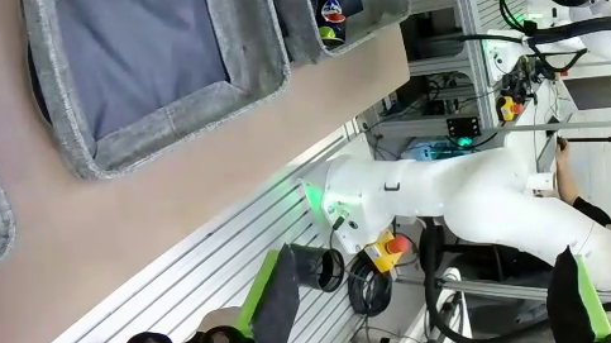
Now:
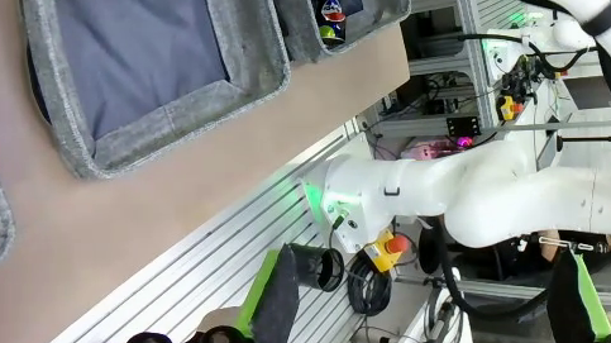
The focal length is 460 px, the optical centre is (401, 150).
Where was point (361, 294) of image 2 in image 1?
[361, 294]
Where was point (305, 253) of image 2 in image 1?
[305, 254]
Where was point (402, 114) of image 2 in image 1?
[402, 115]
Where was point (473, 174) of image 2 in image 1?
[474, 176]
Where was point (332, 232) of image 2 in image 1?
[332, 232]
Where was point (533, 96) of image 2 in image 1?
[533, 97]
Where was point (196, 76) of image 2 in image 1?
[197, 77]
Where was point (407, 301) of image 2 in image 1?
[408, 302]
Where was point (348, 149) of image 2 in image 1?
[348, 150]
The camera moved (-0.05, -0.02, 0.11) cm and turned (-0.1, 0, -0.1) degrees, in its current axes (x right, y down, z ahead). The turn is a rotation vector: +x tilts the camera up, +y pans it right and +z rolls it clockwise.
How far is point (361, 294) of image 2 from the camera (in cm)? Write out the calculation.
Match in image 1: (361, 294)
Lens distortion: small
Corrected for the turn = (361, 294) rotated by (0.1, 0, 0.1) degrees = (361, 293)
Shift in y = 293 - 294 = -1 px, too small to triangulate
Estimated depth ≈ 104.0 cm
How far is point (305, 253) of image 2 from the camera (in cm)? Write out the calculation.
Match in image 1: (305, 254)
Lens distortion: small
Corrected for the turn = (305, 254) rotated by (0.1, 0, 0.1) degrees = (305, 253)
Shift in x = 305 - 305 = 0 px, too small to triangulate
Estimated depth ≈ 84.0 cm
